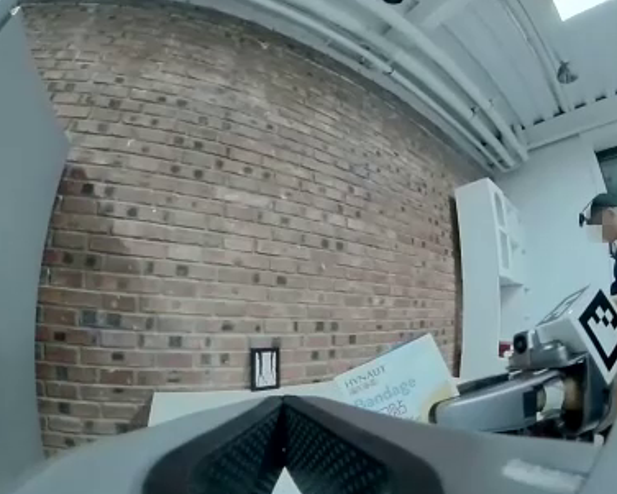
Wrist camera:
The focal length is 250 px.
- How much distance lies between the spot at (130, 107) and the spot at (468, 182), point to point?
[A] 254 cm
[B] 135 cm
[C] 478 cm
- A
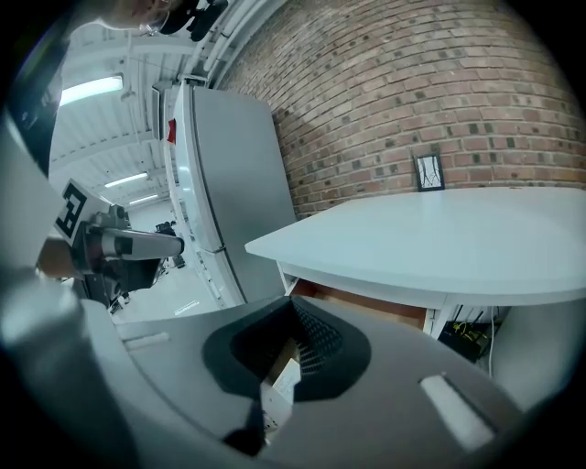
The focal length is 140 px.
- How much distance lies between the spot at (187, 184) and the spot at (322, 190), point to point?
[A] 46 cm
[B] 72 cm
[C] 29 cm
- B
